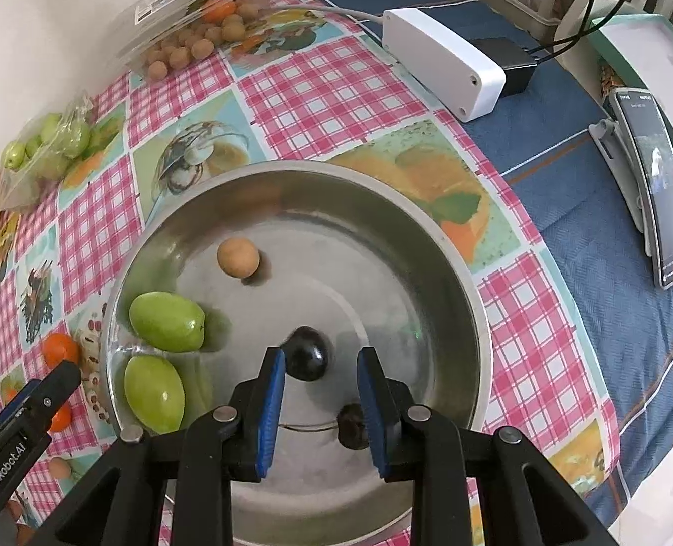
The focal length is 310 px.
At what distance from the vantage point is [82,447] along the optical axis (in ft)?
0.561

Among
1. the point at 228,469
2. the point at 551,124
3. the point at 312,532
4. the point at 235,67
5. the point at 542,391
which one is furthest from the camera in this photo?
the point at 235,67

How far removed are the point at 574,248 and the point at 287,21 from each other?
0.351 m

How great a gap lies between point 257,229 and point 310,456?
0.472ft

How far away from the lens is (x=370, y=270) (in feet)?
0.576

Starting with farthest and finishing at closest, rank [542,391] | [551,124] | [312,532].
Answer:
[551,124]
[542,391]
[312,532]

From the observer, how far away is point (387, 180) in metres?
0.192

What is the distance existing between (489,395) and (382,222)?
10.5 cm

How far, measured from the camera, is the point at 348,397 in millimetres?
163

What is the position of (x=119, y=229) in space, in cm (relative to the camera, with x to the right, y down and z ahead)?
(-18.4, -3.8, 21.3)

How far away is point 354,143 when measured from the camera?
7.91 inches

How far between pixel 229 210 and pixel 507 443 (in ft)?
0.606

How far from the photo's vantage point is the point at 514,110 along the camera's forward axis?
19.5cm

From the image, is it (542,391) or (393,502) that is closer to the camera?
(393,502)

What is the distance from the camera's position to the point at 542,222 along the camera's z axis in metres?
0.172

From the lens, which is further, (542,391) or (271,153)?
(271,153)

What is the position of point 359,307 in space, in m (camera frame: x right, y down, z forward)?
(0.013, 0.020, 0.174)

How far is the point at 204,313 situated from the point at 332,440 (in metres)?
0.112

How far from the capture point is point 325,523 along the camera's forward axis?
5.18 inches

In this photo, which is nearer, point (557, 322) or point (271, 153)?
point (557, 322)

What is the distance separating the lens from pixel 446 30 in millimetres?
168

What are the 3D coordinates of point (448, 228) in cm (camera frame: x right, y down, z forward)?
(6.9, -2.7, 17.9)

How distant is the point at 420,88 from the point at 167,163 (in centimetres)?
21.7
